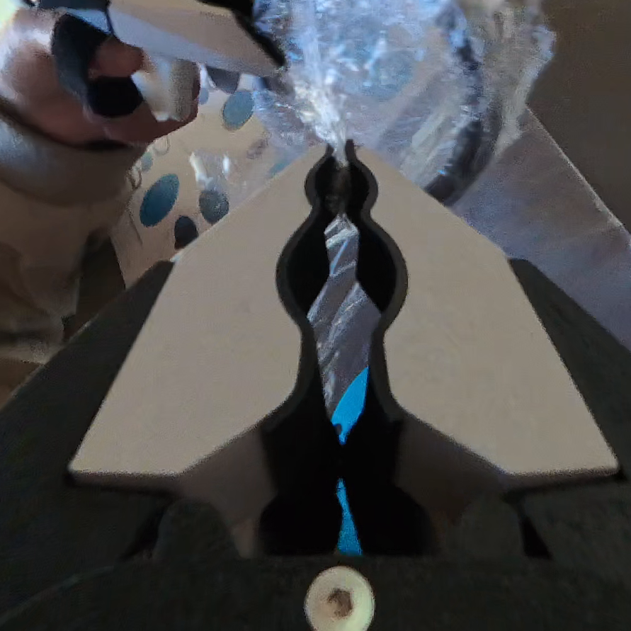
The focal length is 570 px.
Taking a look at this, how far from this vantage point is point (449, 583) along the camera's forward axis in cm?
5.5

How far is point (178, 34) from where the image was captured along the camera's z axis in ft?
0.613

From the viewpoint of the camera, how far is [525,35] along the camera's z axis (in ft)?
0.751

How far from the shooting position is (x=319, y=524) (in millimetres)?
215

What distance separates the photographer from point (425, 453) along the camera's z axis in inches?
2.85

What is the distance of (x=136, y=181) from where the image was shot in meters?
0.413

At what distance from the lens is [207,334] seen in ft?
0.278

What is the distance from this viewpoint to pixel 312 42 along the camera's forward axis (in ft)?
0.542

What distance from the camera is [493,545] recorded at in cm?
6.1
